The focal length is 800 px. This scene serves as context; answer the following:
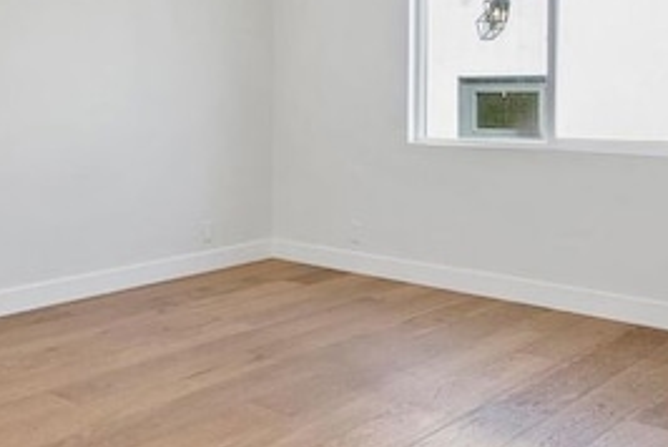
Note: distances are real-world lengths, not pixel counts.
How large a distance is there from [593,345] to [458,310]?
73 centimetres

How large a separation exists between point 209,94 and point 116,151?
2.76ft

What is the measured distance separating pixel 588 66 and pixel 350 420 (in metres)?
2.47

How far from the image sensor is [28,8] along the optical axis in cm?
391

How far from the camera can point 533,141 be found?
4634 millimetres

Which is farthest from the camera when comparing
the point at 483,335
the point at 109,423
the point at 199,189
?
the point at 199,189

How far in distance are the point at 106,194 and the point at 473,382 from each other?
2.25 metres

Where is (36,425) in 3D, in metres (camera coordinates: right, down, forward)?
(-1.02, 0.69, 2.73)

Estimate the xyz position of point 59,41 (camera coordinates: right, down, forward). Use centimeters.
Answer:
(-149, -98, 410)

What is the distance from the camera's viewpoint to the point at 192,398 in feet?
10.1

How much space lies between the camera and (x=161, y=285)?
15.7 feet

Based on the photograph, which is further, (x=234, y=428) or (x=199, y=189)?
(x=199, y=189)

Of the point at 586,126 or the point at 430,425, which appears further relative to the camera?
the point at 586,126

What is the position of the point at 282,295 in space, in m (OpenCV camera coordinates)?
(-0.31, 0.39, 4.67)

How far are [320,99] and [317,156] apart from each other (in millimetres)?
386

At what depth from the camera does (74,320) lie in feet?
13.1

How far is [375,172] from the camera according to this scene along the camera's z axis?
5151mm

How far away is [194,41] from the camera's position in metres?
4.91

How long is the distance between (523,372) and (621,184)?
130 centimetres

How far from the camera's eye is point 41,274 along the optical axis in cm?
419

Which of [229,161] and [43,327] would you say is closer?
[43,327]

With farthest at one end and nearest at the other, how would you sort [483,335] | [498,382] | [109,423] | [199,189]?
[199,189] → [483,335] → [498,382] → [109,423]

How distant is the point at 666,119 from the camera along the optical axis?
4236 mm
